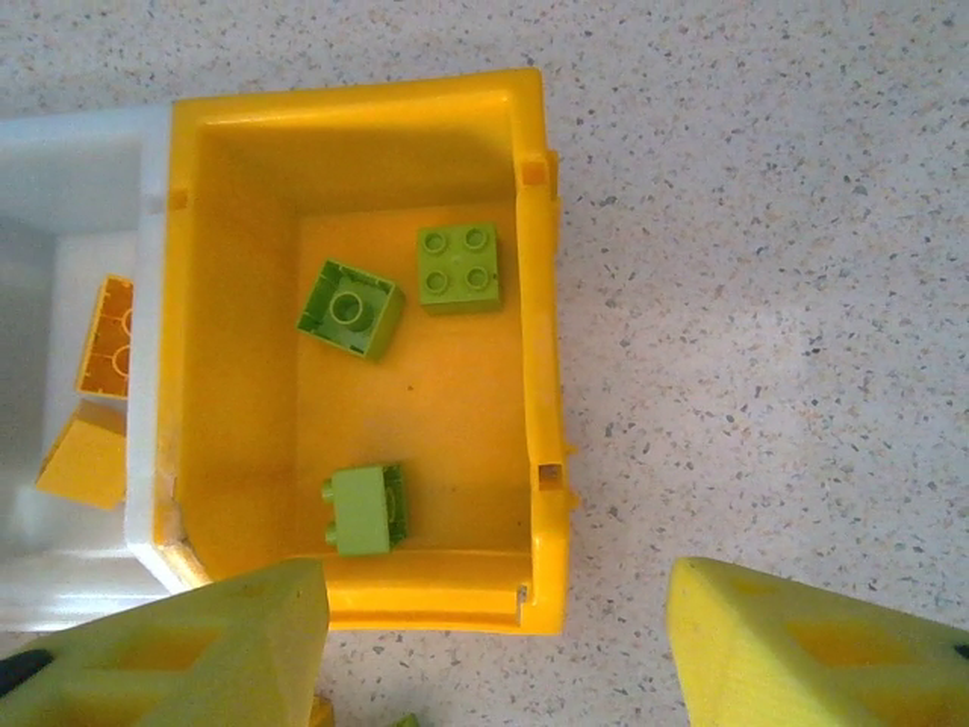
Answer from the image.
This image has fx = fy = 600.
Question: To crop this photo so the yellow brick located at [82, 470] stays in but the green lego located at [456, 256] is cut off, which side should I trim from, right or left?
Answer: Right.

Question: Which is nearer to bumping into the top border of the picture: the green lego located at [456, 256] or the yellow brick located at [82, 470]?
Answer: The green lego.

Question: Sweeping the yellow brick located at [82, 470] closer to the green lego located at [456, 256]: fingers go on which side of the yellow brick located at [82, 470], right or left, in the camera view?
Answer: Left.

